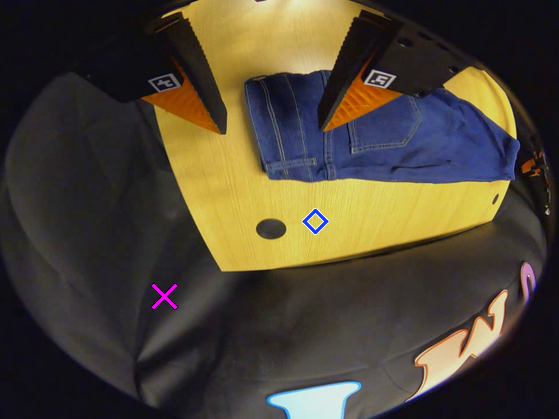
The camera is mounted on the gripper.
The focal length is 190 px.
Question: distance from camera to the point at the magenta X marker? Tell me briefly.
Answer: It's 0.352 m away.

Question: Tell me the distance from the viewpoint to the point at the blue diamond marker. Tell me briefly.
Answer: Roughly 0.324 m from the viewpoint.

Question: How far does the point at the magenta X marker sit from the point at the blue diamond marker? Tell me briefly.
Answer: About 0.418 m.

